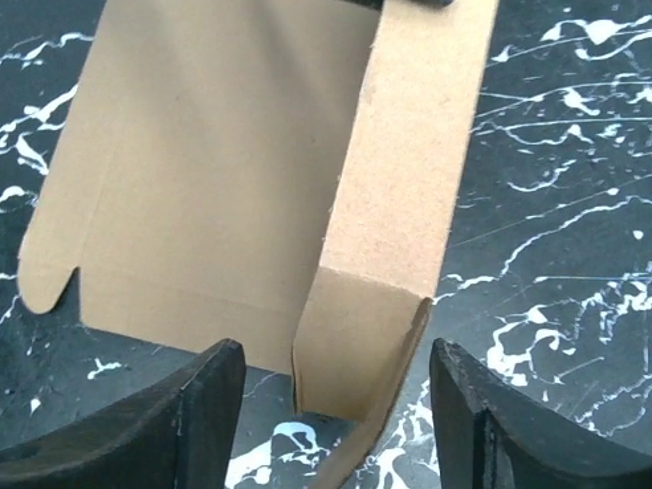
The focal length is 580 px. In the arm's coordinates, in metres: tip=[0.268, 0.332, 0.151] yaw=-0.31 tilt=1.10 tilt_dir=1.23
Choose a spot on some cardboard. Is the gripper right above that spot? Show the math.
Cardboard: pixel (247, 203)
Where the gripper would land: (332, 357)
Error right in the image ~ -0.042 m
Error up in the image ~ 0.092 m
Image right, in the arm's axes = (cos(yaw), sin(yaw)) = (cos(-0.31), sin(-0.31)) = (0.952, -0.305)
Image up, in the arm's axes = (-sin(yaw), cos(yaw)) = (0.305, 0.952)
Move = error right * image right + error up * image up = -0.042 * (0.952, -0.305) + 0.092 * (0.305, 0.952) = (-0.012, 0.100) m
Target = tip + move = (0.268, 0.332) + (-0.012, 0.100) = (0.256, 0.432) m
Distance to move = sqrt((-0.012)**2 + 0.100**2) = 0.101 m
Lined up (within 0.02 m)? 0.101 >= 0.02, so no
